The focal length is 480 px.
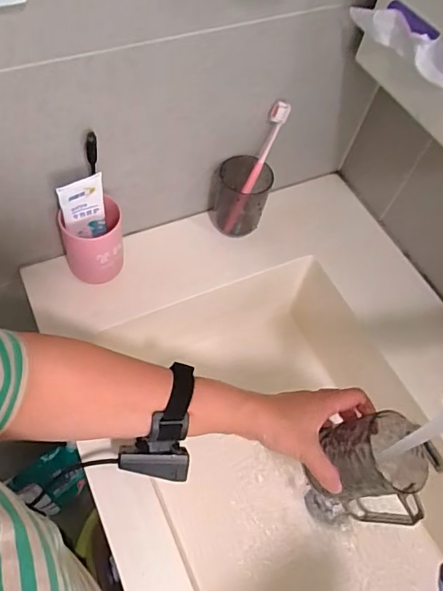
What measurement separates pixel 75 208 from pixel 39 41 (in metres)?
0.182

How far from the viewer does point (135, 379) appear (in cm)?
43.4

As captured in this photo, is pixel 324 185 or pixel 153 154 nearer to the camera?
pixel 153 154

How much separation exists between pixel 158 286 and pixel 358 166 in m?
0.365

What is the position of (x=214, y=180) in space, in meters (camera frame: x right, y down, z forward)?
(-0.011, -0.159, 0.665)

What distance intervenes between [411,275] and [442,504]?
0.299m

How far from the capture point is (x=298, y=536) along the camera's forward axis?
627 millimetres

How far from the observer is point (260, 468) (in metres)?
0.663

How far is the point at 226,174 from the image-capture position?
66.0 cm

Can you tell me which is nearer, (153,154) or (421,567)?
(153,154)

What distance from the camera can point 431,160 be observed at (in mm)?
633

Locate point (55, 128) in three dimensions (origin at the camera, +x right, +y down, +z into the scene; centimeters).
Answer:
(-16.9, -16.9, 47.2)

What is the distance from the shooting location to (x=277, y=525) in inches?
24.85

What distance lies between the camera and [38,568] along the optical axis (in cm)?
24.4

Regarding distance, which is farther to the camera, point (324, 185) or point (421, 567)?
point (324, 185)

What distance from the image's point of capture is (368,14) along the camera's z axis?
20.22 inches

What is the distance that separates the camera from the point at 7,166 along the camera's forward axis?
478 mm

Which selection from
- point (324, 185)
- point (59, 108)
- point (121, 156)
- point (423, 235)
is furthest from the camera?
point (324, 185)

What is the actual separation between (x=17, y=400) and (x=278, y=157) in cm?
49.4

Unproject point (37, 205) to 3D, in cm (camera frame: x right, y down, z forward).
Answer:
(-21.4, -10.5, 54.3)

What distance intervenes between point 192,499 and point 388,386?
29.0 centimetres

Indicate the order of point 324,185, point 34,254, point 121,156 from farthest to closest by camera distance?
point 324,185 → point 34,254 → point 121,156

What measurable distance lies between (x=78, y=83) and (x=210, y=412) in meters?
0.338
